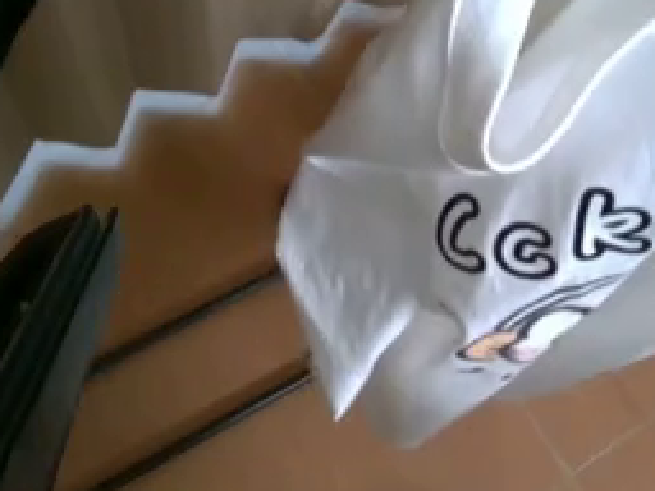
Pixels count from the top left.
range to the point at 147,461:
1155 millimeters.
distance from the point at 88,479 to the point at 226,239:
396 millimeters.
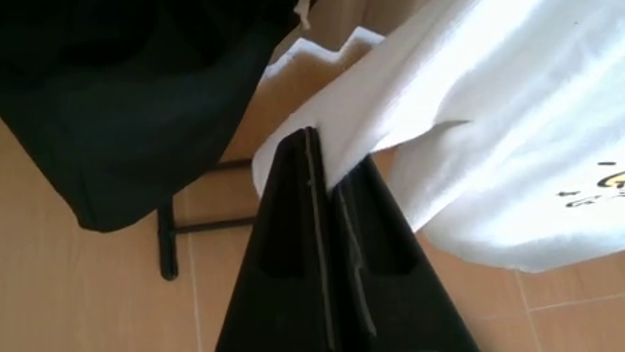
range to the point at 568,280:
1085 millimeters.
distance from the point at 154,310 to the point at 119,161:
823 millimeters.
